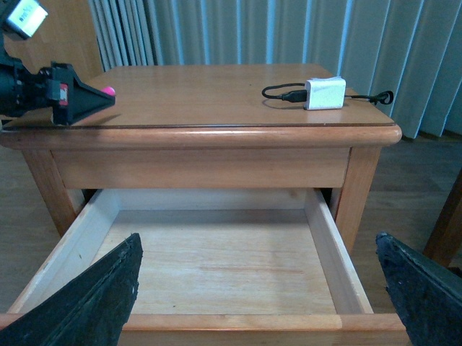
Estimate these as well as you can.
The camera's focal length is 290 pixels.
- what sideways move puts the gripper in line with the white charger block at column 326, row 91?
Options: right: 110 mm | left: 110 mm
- right: 110 mm
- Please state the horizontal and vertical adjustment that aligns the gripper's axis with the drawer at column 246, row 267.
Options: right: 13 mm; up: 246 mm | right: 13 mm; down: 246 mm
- right: 13 mm; down: 246 mm
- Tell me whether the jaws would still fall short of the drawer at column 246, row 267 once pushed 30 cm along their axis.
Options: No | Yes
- No
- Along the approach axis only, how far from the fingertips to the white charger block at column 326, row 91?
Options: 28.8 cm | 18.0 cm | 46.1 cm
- 28.8 cm
